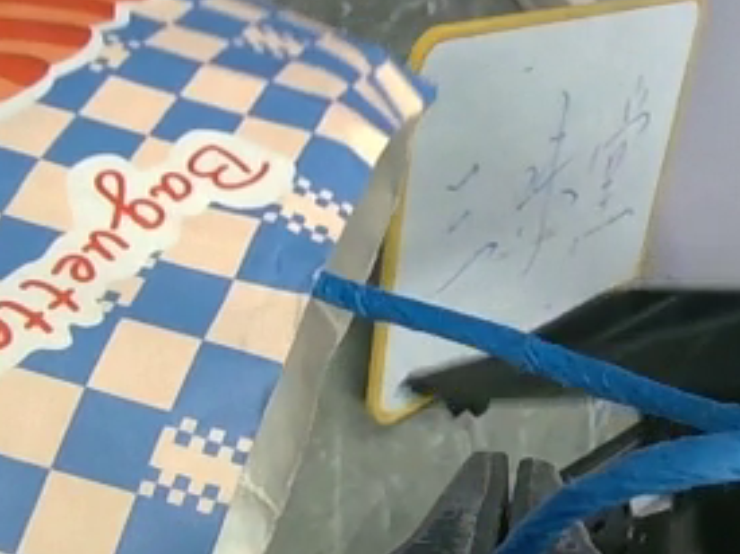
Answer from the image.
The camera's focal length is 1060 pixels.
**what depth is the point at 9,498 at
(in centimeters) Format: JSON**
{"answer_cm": 14.9}

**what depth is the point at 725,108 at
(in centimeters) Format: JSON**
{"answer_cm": 82.0}

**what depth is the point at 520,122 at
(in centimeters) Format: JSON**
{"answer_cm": 55.5}

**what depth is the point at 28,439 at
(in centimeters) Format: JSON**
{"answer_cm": 15.4}

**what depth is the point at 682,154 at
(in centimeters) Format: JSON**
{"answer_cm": 85.4}

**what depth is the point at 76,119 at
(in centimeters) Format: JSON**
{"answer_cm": 19.0}

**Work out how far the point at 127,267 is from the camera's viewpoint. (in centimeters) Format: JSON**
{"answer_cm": 17.2}

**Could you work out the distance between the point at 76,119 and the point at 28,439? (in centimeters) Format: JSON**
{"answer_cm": 6.0}

